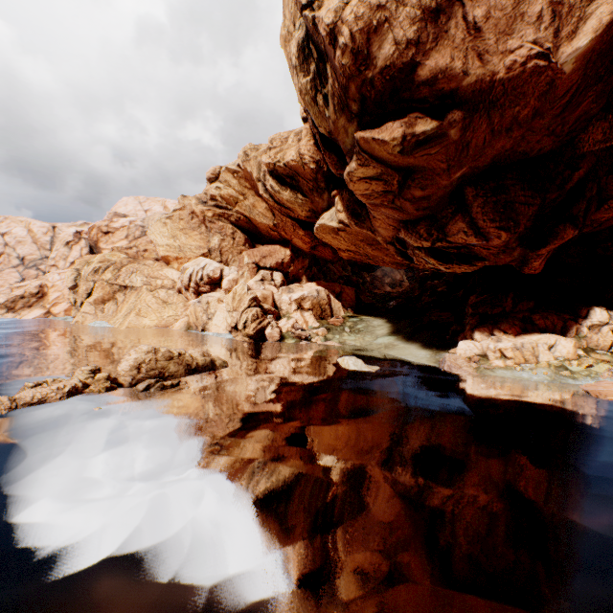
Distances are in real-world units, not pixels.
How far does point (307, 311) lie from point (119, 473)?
4016 cm

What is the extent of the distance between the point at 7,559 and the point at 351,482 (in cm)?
1002

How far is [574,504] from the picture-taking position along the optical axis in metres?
10.7

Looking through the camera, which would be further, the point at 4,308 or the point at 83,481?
the point at 4,308

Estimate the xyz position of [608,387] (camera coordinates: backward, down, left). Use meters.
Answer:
(-24.39, 6.44, -24.05)

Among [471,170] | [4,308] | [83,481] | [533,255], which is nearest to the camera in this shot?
[83,481]

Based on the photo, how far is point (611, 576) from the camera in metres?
7.92

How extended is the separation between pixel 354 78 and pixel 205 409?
2396 cm

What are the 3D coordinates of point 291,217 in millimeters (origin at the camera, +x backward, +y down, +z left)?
(-50656, -14643, 2454)

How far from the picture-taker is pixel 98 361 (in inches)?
1153

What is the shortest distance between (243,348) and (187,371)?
13.5m

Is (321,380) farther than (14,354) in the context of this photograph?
No

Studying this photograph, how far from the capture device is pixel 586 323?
103 feet

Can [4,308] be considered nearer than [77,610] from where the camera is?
No

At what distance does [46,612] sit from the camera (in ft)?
21.6

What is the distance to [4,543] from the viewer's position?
8.28 m

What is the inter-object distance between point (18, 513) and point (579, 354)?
41.7 m

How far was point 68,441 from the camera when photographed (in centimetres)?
1400

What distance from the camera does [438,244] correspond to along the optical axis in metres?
30.8

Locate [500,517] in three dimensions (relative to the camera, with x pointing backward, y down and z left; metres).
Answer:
(-9.91, 6.83, -6.27)

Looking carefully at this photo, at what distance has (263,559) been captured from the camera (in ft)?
26.5

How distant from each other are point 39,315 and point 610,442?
89798 mm

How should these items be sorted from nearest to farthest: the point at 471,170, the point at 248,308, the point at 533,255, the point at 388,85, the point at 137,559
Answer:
the point at 137,559 → the point at 388,85 → the point at 471,170 → the point at 533,255 → the point at 248,308
